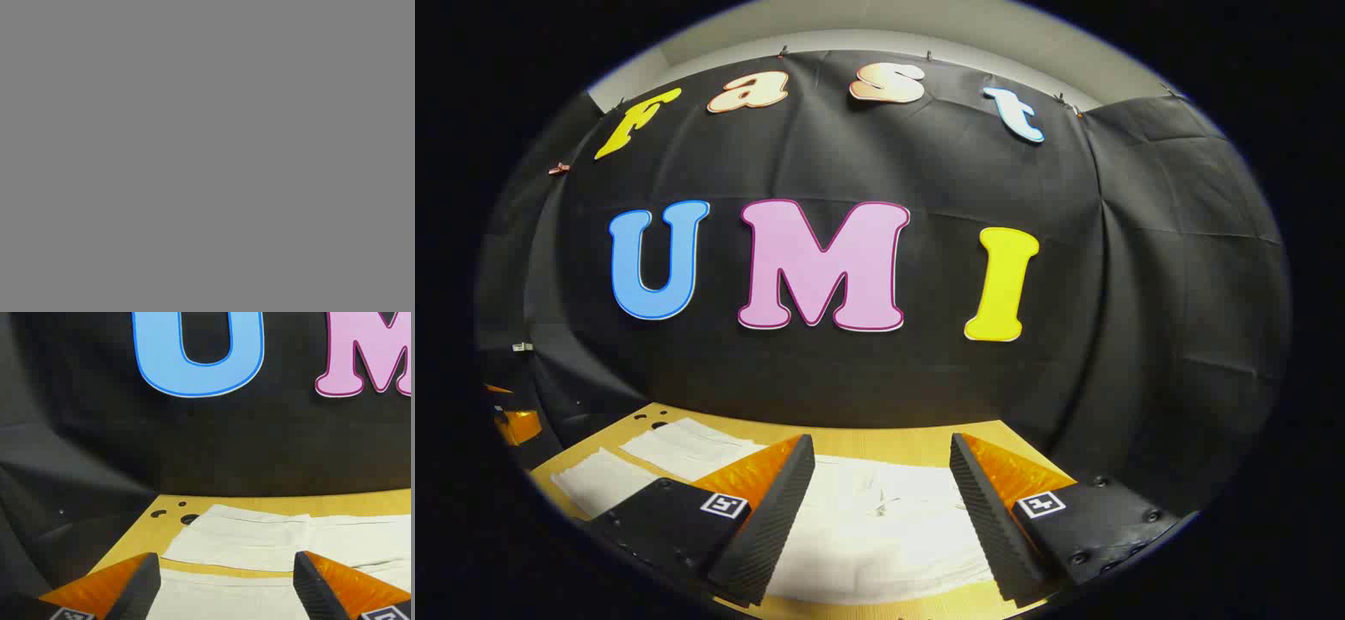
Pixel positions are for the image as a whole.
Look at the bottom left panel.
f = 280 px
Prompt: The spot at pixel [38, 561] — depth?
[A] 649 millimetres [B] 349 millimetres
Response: A

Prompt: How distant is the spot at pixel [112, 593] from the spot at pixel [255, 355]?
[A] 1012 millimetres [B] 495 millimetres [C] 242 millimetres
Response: B

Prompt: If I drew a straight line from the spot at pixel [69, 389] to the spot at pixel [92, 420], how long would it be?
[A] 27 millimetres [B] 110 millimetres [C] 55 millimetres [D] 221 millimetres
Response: B

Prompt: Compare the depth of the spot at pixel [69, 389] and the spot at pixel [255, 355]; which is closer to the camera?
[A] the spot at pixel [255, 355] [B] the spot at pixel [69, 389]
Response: A

